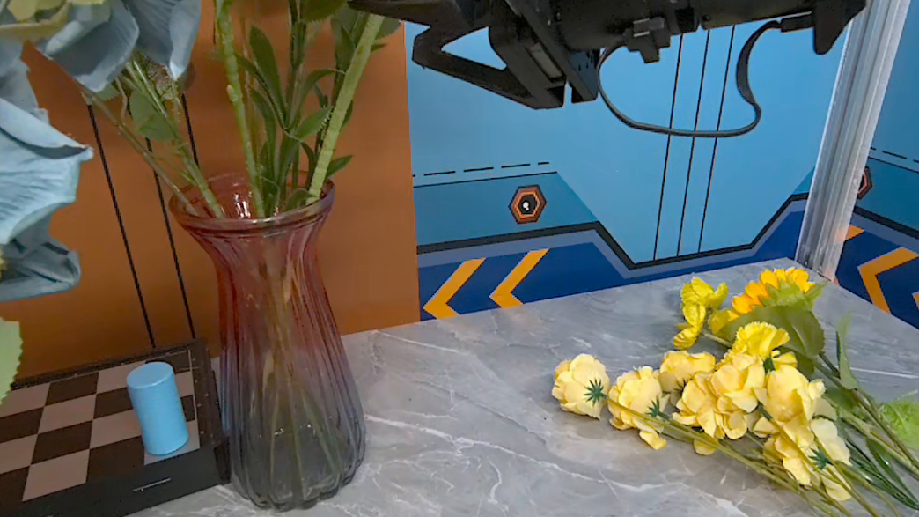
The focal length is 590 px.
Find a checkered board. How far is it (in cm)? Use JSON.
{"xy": [54, 467], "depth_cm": 41.9}
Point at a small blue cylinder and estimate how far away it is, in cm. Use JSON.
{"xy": [153, 390], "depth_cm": 41.2}
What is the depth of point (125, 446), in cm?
43.8
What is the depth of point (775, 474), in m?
0.457
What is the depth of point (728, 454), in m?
0.493
